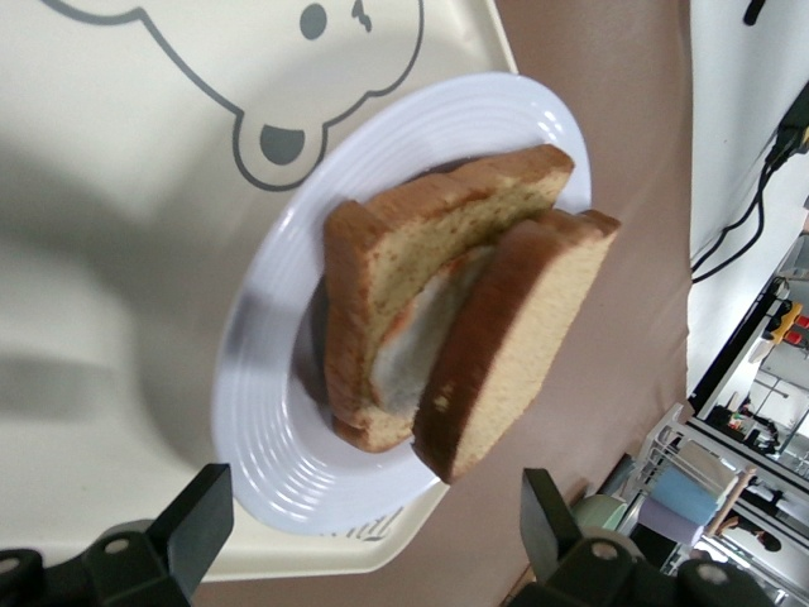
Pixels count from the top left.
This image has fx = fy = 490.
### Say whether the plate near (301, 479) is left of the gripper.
Yes

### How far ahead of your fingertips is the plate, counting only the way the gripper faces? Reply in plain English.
Looks like 4.1 cm.

